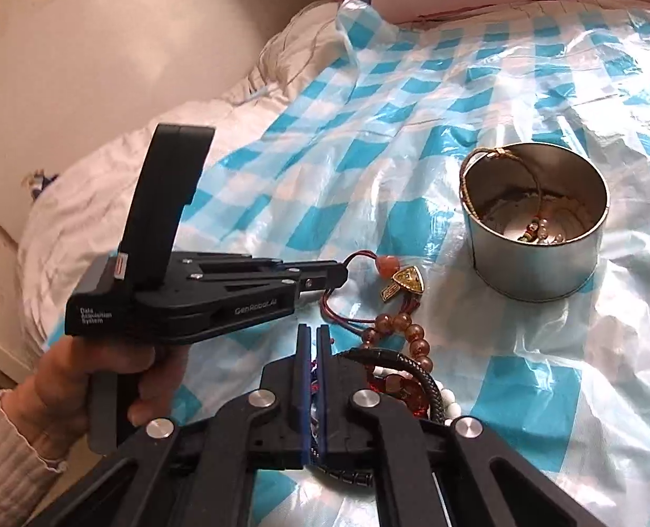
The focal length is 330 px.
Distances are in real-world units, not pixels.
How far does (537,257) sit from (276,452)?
15.0 cm

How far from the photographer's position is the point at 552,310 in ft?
0.505

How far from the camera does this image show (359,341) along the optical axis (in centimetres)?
20.5

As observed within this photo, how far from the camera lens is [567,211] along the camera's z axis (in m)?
0.181

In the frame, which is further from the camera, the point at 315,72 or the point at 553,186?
the point at 315,72

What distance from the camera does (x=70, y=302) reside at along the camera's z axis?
0.376 ft

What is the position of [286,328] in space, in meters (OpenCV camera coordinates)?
(-0.026, 0.045, 0.219)

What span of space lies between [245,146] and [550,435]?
1.648 ft

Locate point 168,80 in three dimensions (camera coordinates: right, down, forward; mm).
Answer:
(-407, -480, 679)

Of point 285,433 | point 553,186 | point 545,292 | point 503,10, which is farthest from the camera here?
point 503,10

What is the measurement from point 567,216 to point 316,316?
0.195 meters

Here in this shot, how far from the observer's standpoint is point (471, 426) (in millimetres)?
67

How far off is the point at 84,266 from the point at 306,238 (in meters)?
0.285

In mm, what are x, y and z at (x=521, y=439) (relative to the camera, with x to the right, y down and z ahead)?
(92, 82, 114)

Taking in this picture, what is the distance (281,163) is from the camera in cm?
41.6

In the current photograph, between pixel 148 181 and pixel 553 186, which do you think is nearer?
pixel 148 181

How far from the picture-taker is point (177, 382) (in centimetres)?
18.0

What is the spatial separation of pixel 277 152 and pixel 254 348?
302 mm

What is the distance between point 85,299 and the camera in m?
0.118

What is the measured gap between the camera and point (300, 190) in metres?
0.360

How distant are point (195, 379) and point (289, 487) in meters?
0.139

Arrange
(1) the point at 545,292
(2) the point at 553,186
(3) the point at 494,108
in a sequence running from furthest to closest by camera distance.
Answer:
1. (3) the point at 494,108
2. (2) the point at 553,186
3. (1) the point at 545,292

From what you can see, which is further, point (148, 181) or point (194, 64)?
point (194, 64)
